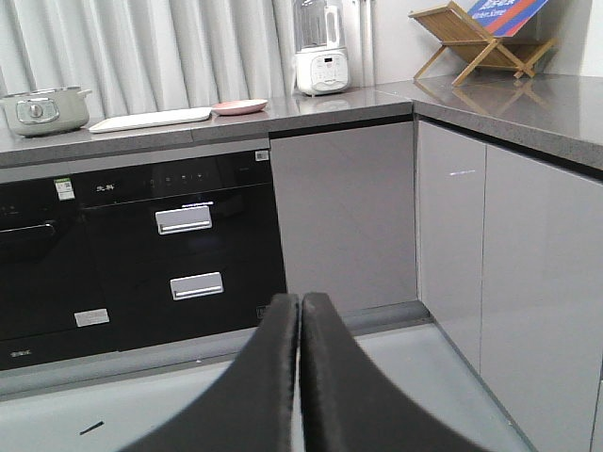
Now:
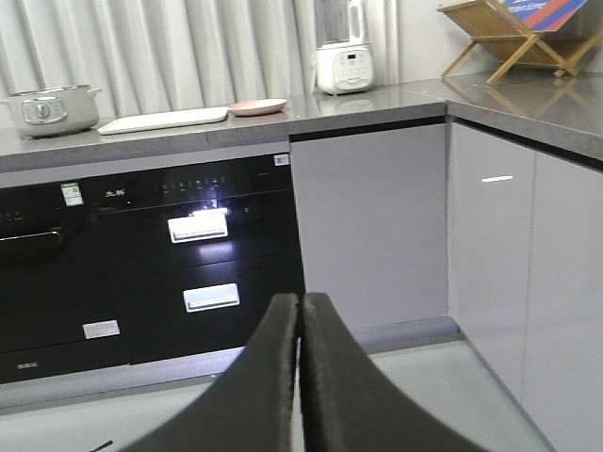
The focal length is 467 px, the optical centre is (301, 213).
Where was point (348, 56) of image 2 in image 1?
[325, 60]
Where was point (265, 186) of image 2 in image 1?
[246, 181]
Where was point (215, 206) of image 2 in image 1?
[200, 199]
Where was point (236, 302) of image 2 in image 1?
[221, 290]
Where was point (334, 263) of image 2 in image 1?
[312, 252]
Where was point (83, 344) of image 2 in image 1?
[74, 332]
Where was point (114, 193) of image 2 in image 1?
[104, 188]
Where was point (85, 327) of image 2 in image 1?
[76, 315]
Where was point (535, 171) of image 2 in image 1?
[487, 165]
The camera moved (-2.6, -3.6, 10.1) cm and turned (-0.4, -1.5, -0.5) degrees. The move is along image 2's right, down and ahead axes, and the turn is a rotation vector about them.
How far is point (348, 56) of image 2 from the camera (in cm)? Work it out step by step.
Same point in image 1: (325, 60)
Lens distortion: small
Corrected for the turn = (325, 60) rotated by (0.4, 1.5, 0.5) degrees = (339, 56)
Shift in x = 339 - 348 = -9 px, too small to triangulate
Depth by eye: about 168.0 cm
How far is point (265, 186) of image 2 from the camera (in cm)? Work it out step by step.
Same point in image 1: (246, 181)
Lens distortion: small
Corrected for the turn = (246, 181) rotated by (0.4, 1.5, 0.5) degrees = (259, 177)
Shift in y = 177 - 186 = -9 px, too small to triangulate
Depth by eye: about 137.5 cm
